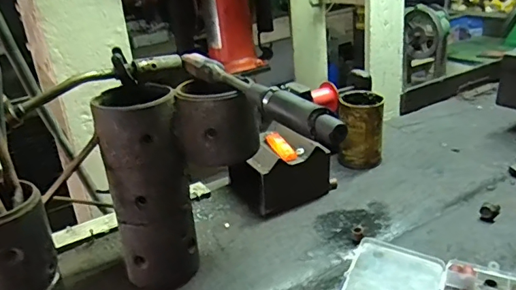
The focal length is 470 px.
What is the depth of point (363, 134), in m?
0.772
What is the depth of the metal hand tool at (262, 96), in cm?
47.2
